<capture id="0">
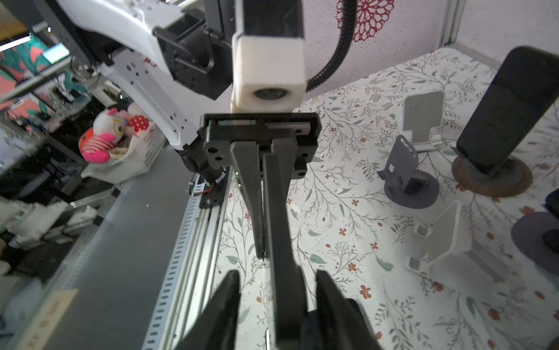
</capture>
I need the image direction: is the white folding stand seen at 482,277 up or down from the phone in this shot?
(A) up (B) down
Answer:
(B) down
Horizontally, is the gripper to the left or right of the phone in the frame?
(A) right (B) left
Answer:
(B) left
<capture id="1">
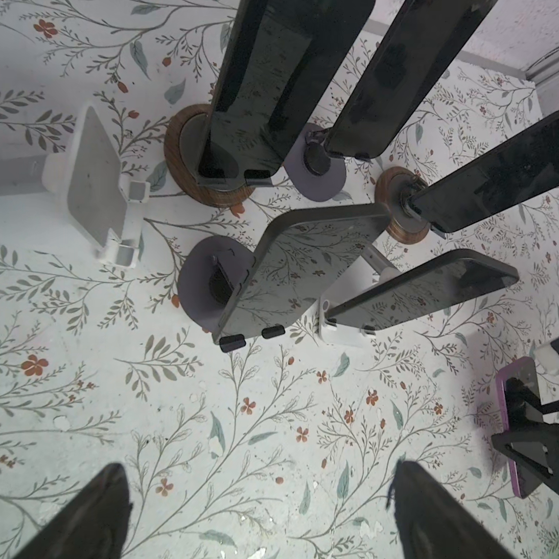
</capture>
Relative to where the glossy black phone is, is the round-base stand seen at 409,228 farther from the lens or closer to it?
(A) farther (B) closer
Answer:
(A) farther
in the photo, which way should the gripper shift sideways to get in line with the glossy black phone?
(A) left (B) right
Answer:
(B) right
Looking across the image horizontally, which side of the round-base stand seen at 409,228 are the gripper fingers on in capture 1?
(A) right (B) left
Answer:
(B) left
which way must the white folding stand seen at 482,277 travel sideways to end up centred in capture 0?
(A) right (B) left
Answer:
(B) left
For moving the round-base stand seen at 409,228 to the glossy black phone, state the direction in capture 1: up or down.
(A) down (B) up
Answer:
(B) up
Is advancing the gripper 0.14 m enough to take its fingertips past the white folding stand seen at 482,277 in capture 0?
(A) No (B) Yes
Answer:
(B) Yes
